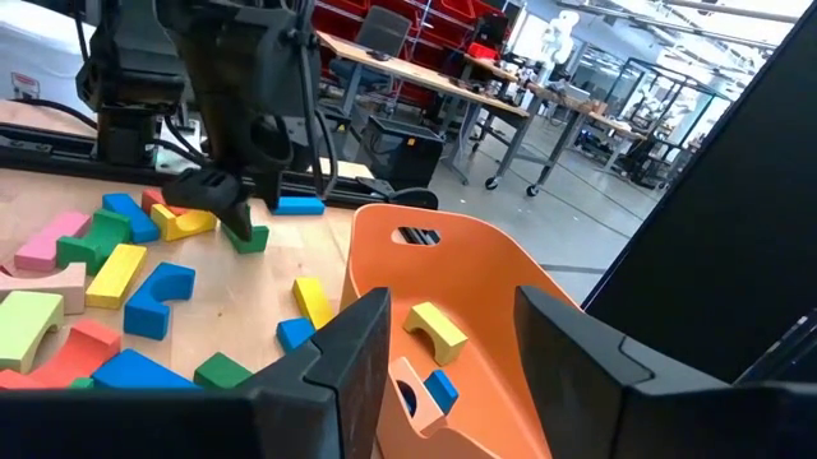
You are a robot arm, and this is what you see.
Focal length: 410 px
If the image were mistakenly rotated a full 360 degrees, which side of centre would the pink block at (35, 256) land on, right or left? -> left
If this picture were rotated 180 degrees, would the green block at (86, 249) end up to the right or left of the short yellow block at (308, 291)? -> right
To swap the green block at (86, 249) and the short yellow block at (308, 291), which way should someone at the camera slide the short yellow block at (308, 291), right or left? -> left
